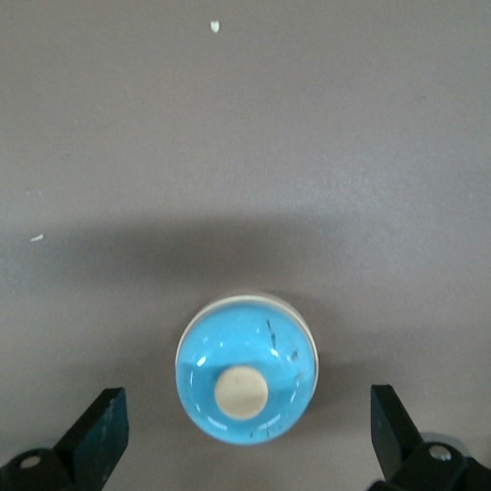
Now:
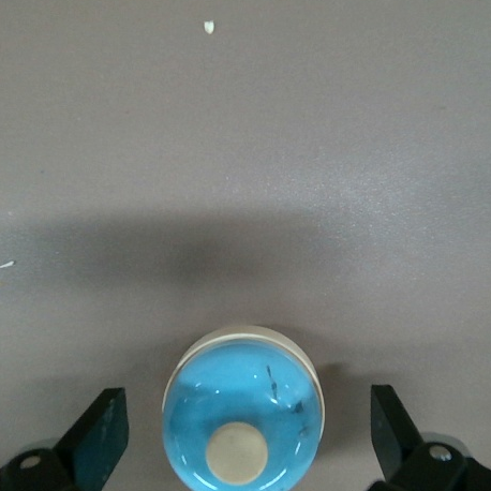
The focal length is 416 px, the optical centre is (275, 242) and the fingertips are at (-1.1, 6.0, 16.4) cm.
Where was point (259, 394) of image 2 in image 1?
[260, 345]
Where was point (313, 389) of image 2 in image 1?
[308, 342]
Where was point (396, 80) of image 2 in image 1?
[381, 73]
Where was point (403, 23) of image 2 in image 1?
[387, 21]
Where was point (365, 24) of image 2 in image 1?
[353, 22]
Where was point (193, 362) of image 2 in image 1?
[201, 322]
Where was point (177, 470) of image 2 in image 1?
[192, 417]
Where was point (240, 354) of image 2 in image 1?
[243, 312]
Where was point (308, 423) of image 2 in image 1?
[302, 369]
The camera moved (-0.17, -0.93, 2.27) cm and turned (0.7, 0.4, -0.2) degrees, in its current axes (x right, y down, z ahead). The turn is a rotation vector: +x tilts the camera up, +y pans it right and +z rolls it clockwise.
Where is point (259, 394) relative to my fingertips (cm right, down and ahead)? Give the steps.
Same point in image 1: (260, 345)
Lens distortion: small
Without the rotation = (260, 345) rotated by (-0.7, -0.4, 0.2) degrees = (257, 350)
Disparity in y = 350 - 394 = -44 px
Pixels from centre = 350 - 242 = 108 px
Depth = (focal length * move down - pixels from centre * move ahead) / disparity = (416 * (-0.93) - 108 * 2.27) / (-44) = (-386.88 - 245.16) / (-44) = -632.04 / (-44) = 14.4 cm
Right of the camera = (x - centre x) * depth / focal length = (259 - 275) * 14.4 / 416 = -0.6 cm
Down from the camera = (y - centre y) * depth / focal length = (394 - 242) * 14.4 / 416 = 5.3 cm
From the fingertips = (right, down, depth) - fingertips = (-0.6, 5.3, 14.4) - (-1.1, 6.0, 16.4) = (0.5, -0.7, -2.0) cm
Between the fingers? yes
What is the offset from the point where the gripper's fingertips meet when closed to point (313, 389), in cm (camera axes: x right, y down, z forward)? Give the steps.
Same point in image 1: (308, 342)
Lens distortion: small
Without the rotation = (308, 342) rotated by (-0.7, -0.4, 0.2) degrees = (305, 347)
Disparity in y = 347 - 389 = -42 px
Pixels from centre = 347 - 242 = 105 px
Depth = (focal length * move down - pixels from centre * move ahead) / disparity = (416 * (-0.93) - 105 * 2.27) / (-42) = (-386.88 - 238.35) / (-42) = -625.23 / (-42) = 14.9 cm
Right of the camera = (x - centre x) * depth / focal length = (313 - 275) * 14.9 / 416 = 1.4 cm
Down from the camera = (y - centre y) * depth / focal length = (389 - 242) * 14.9 / 416 = 5.3 cm
From the fingertips = (right, down, depth) - fingertips = (1.4, 5.3, 14.9) - (-1.1, 6.0, 16.4) = (2.5, -0.7, -1.5) cm
Between the fingers? maybe
